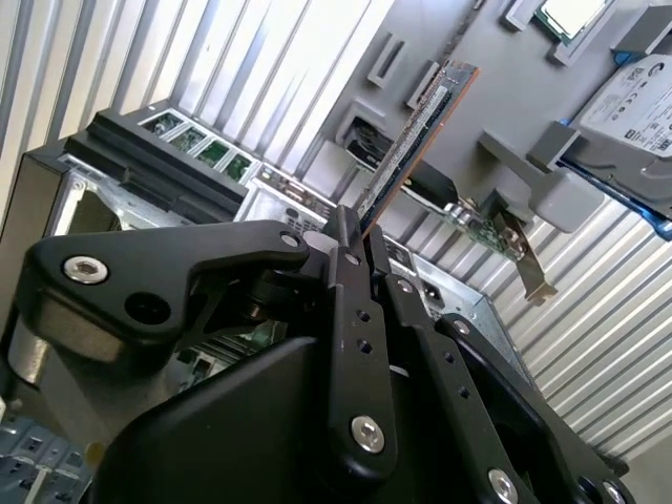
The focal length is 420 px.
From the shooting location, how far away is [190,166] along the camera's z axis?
23.2 cm

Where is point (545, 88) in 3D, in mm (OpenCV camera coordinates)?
(168, -130, 328)

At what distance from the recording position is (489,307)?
0.404 m

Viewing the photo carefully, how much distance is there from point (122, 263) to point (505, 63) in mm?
335

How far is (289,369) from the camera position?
7.7 cm

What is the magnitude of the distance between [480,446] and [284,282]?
5.5cm

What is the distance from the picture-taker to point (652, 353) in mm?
459

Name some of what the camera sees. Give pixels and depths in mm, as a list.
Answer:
- ram (415, 138): 137 mm

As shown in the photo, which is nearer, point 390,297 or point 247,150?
point 390,297

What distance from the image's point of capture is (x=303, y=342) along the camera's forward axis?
0.279ft

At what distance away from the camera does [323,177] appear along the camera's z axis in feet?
1.212

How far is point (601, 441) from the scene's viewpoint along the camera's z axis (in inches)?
20.83

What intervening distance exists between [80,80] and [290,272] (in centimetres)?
33.3

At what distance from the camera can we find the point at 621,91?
0.978 feet

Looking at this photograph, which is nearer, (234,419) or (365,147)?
(234,419)

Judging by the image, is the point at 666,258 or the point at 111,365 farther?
the point at 666,258

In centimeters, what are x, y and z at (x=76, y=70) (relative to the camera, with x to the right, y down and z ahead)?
(-20.7, -14.5, 32.9)

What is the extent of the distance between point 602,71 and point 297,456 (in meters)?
0.377
